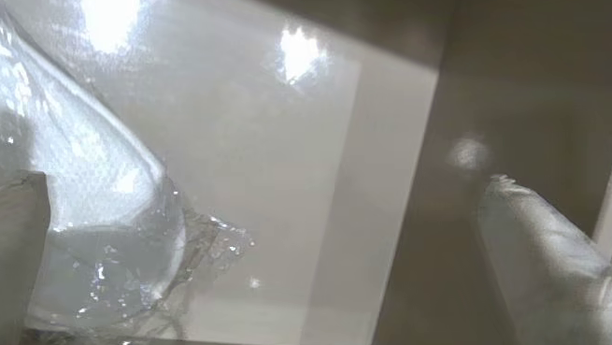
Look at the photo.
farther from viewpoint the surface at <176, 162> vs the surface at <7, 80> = The surface at <176, 162>
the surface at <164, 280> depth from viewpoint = 32.2 cm
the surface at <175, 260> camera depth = 32.2 cm
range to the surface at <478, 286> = 33.8 cm
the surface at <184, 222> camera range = 32.8 cm
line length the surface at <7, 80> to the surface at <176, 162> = 11.1 cm
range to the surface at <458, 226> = 36.3 cm
